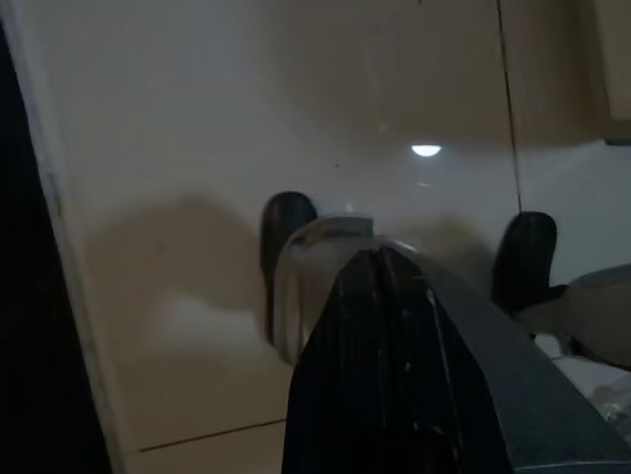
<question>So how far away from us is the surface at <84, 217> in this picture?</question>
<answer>Somewhere near 632 millimetres.</answer>
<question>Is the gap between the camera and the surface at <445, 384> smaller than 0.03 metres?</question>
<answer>No</answer>
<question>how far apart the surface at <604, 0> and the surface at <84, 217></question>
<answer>My estimate is 649 millimetres.</answer>
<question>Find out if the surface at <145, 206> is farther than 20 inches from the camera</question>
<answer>Yes</answer>
